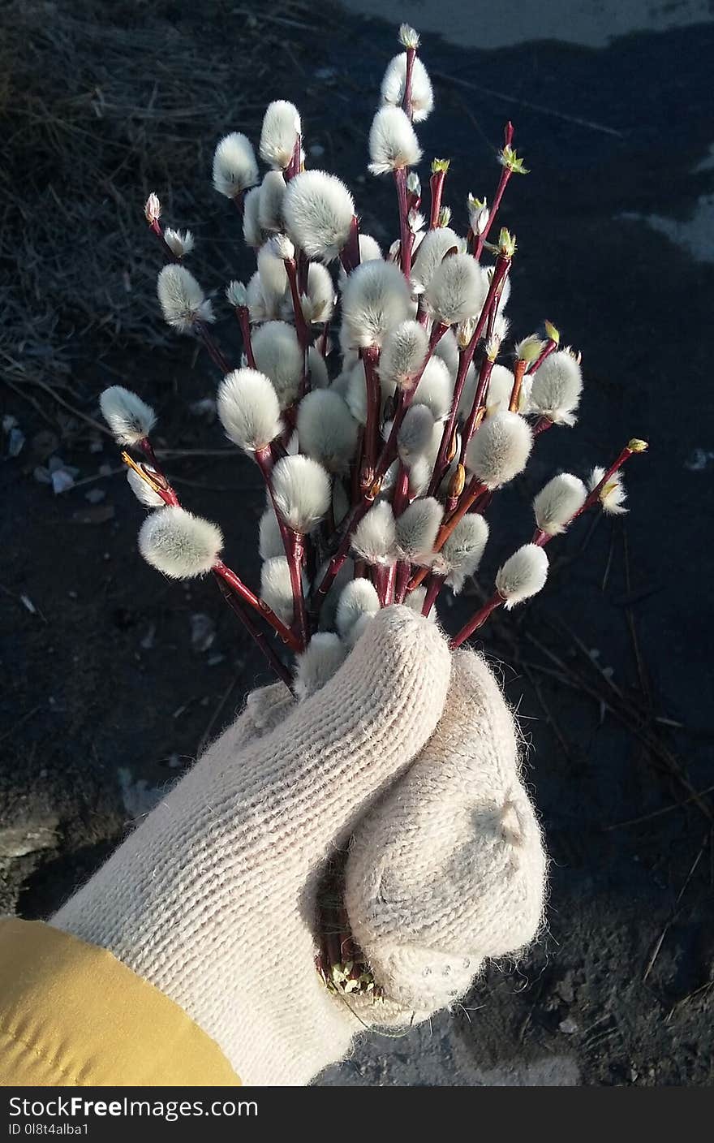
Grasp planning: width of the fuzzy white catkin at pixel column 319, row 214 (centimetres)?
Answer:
2.1 centimetres
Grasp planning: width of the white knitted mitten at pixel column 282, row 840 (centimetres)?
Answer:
11.8 centimetres
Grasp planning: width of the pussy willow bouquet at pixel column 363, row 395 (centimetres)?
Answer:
17.5 centimetres
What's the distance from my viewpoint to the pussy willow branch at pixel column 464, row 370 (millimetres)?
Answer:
319 millimetres
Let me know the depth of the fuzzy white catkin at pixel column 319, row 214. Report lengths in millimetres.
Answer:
304 millimetres
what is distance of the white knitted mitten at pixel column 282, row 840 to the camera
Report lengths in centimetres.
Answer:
33.6 centimetres
